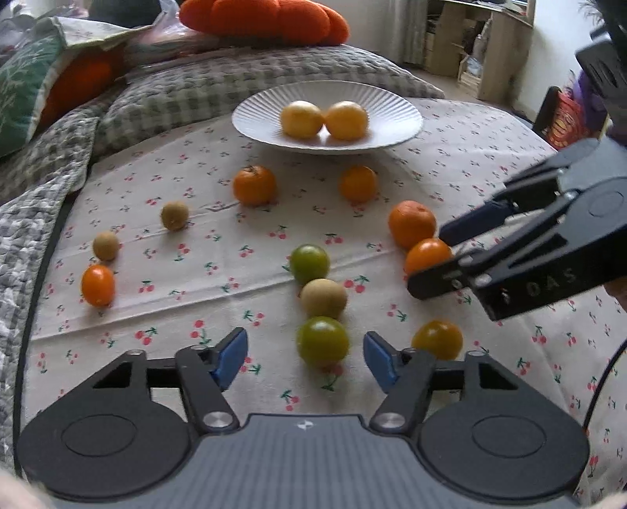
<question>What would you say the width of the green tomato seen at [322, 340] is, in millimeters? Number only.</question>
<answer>29</answer>
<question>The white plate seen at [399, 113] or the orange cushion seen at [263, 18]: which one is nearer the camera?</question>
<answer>white plate</answer>
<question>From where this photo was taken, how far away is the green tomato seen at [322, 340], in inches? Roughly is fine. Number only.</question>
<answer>6</answer>
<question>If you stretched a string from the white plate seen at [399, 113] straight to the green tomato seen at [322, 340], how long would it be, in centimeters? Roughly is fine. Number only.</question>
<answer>29</answer>
